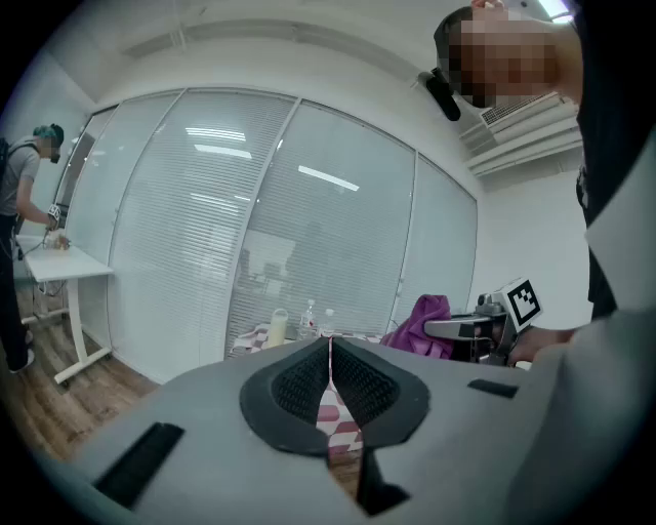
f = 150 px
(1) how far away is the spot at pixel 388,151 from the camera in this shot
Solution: 112.4 cm
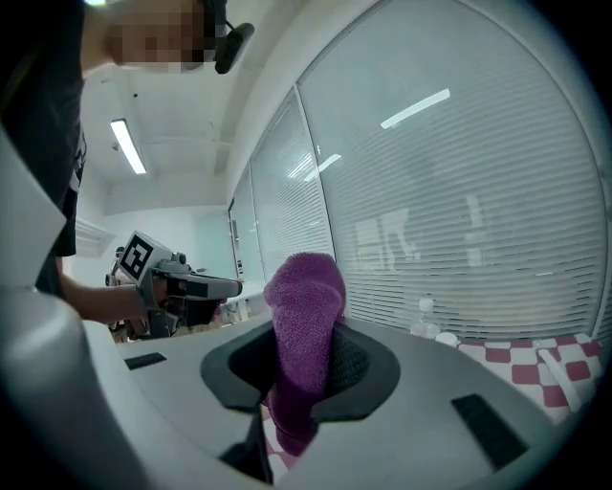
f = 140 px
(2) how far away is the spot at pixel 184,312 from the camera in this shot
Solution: 17.9 cm
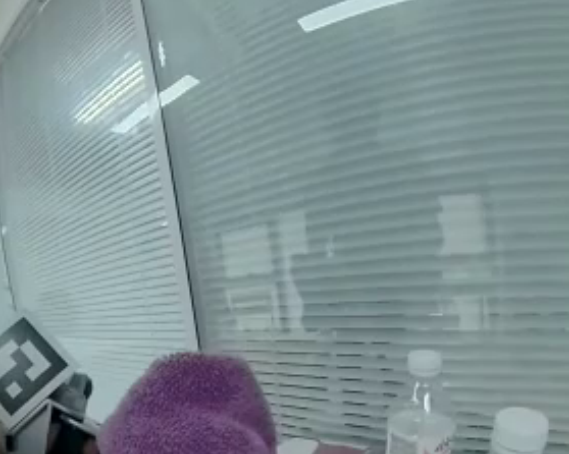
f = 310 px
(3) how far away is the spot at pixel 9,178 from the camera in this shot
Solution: 103.1 cm
